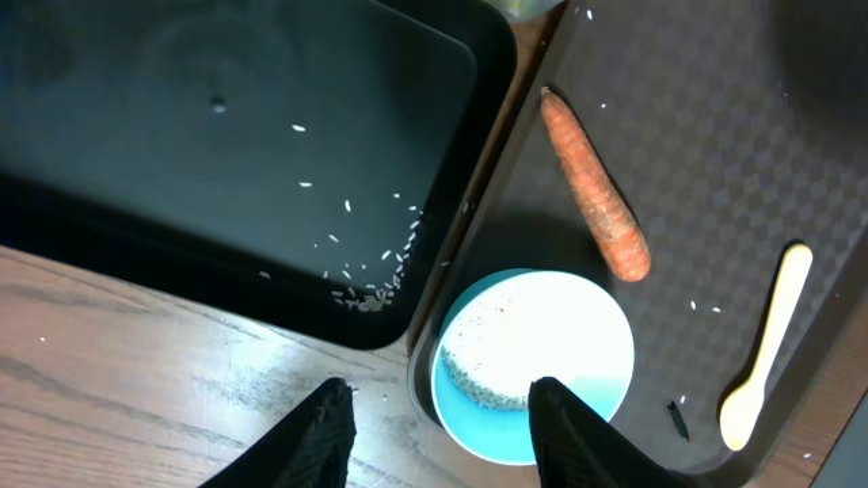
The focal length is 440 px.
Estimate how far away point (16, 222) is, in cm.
22.0
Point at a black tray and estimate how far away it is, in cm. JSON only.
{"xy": [187, 106], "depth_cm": 23.0}
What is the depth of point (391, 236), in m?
0.264
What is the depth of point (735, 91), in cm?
28.2
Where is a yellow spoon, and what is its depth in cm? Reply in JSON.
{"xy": [742, 404], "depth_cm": 32.9}
